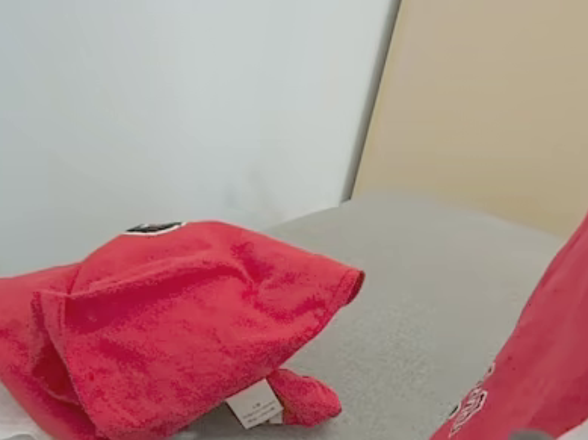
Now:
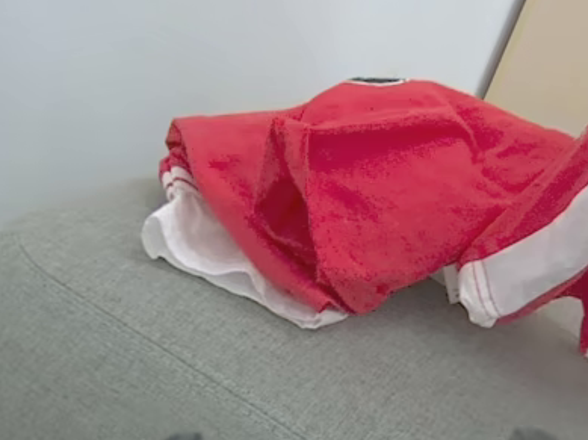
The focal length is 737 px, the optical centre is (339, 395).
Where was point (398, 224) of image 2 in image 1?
[167, 371]
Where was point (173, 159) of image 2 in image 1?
out of view
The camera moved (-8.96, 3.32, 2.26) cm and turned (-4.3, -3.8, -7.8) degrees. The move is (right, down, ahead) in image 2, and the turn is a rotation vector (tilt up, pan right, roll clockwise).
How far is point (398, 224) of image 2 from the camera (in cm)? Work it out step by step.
Same point in image 1: (167, 371)
Lens distortion: small
Without the rotation = (167, 371) rotated by (4.3, 3.8, 7.8) degrees = (225, 296)
Parallax in x = 225 - 398 = -173 px
Pixels from centre = 225 - 339 = -114 px
Depth = (focal length × move right - pixels from centre × move ahead) / parallax = (737 × (-8.96) - (-114) × 2.26) / (-173) = (-6603.52 - (-257.64)) / (-173) = -6345.88 / (-173) = 36.7 cm
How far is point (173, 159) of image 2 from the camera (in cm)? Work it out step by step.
Same point in image 1: out of view, so can't triangulate
Depth ≈ 42.5 cm
